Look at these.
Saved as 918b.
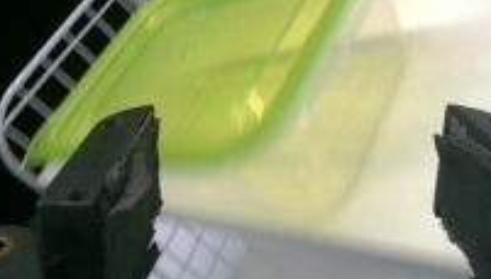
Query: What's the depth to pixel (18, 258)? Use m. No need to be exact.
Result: Approx. 0.07 m.
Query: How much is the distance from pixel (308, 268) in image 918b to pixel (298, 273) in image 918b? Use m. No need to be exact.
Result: Approx. 0.01 m.
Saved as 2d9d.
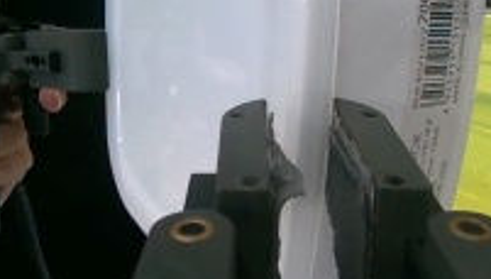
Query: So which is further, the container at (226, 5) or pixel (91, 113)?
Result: Pixel (91, 113).
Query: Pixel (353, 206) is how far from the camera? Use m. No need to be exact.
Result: Approx. 0.08 m.
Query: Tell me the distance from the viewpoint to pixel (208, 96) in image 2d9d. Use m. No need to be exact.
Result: Approx. 0.15 m.
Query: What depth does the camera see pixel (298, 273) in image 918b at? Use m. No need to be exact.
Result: Approx. 0.42 m.
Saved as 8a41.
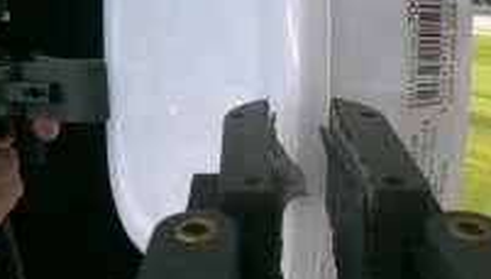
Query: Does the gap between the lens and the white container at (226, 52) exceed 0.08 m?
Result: Yes.
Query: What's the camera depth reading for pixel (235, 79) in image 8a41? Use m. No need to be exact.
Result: Approx. 0.13 m.
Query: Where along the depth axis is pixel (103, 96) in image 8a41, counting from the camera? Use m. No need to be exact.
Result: Approx. 0.21 m.
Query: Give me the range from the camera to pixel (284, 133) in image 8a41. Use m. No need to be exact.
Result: Approx. 0.10 m.
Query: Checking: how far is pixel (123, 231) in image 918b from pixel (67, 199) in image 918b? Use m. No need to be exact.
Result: Approx. 0.01 m.
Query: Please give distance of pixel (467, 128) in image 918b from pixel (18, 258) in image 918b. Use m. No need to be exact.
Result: Approx. 0.08 m.
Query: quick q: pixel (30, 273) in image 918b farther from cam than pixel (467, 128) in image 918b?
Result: No.
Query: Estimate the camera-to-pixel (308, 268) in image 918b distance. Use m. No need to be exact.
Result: Approx. 0.41 m.
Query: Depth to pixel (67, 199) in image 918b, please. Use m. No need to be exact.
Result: Approx. 0.07 m.
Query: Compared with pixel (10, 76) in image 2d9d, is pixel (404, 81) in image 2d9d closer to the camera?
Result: Yes.
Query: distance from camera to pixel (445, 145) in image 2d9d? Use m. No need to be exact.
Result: Approx. 0.14 m.
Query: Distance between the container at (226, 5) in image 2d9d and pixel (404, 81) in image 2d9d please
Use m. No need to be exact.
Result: Approx. 0.05 m.
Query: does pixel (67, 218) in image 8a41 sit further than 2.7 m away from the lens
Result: No.
